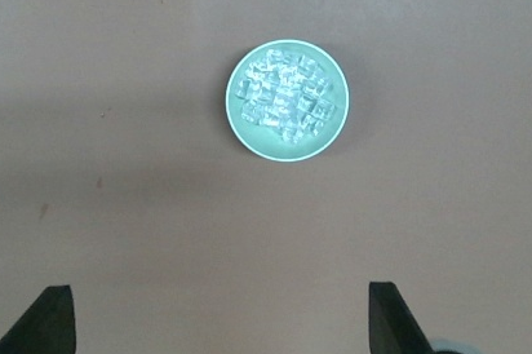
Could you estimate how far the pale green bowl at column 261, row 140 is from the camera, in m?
Approximately 0.571 m.

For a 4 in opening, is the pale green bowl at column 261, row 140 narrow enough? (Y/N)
N

